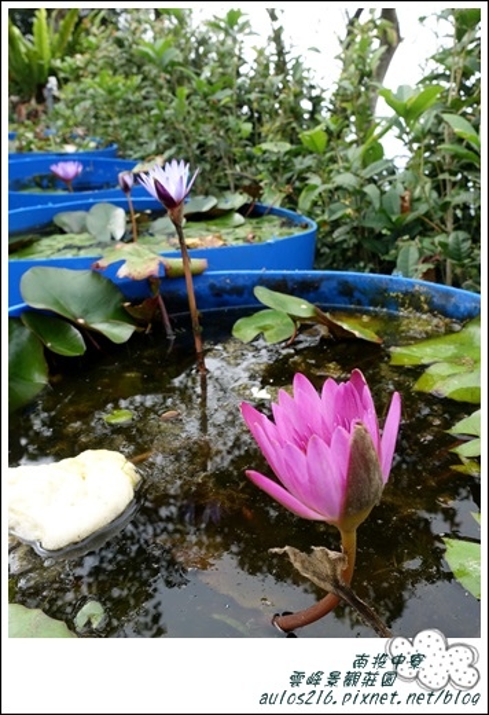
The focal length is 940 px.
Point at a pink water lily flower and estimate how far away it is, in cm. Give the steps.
Position in the image: (326, 450)
Edges: (297, 374), (356, 527)
Size in the image = √((356 − 297)² + (527 − 374)²) = 164 px
True size ≈ 12.4 cm
Depth = focal length × true size ÷ size in the image = 940 × 12.4 ÷ 164 = 71.1 cm
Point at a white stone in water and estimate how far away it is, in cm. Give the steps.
Position in the image: (69, 497)
Edges: (8, 519), (138, 473)
Size in the image = √((138 − 8)² + (519 − 473)²) = 138 px
True size ≈ 13.6 cm
Depth = focal length × true size ÷ size in the image = 940 × 13.6 ÷ 138 = 92.6 cm
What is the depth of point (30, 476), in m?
0.94
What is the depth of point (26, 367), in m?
1.21
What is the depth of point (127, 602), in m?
0.85
